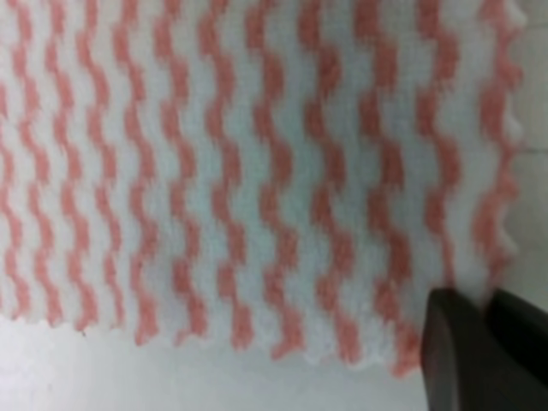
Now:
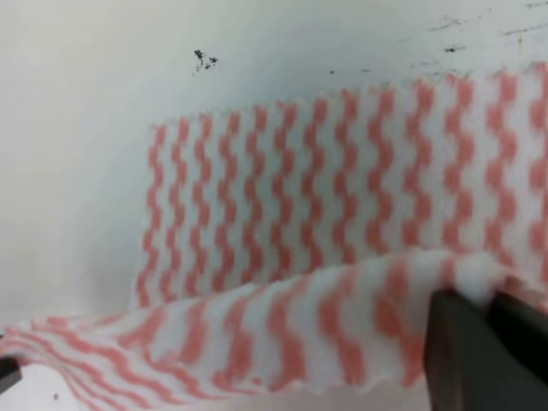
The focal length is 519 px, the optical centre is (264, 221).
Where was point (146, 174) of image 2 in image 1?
out of view
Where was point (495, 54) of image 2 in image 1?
out of view
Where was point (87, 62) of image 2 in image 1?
out of view
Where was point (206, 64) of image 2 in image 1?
out of view
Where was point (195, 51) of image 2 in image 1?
out of view
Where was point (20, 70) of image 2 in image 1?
out of view
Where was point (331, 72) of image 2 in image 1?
out of view
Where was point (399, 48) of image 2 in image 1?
out of view
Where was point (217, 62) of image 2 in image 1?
out of view
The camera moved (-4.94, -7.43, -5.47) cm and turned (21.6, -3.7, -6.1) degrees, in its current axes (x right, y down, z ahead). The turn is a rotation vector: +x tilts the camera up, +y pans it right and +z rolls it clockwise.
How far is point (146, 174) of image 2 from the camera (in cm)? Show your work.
Same point in image 1: out of view, so can't triangulate
Estimated depth ~ 26.7 cm
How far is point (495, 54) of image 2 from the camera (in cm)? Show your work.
Same point in image 1: out of view, so can't triangulate
Estimated depth ~ 20.0 cm
